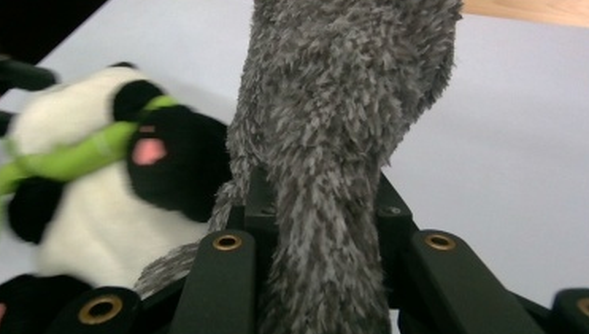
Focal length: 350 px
Point to a grey furry cloth. If it isn't there, say 'missing'.
Answer:
(331, 135)
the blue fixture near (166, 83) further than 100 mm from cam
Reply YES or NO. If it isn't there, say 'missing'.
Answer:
missing
How much distance separates the camera from the spot at pixel (384, 7) (mm)? A rough figure will do. Leave out the unit.
Answer:
84
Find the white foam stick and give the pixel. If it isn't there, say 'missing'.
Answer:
missing
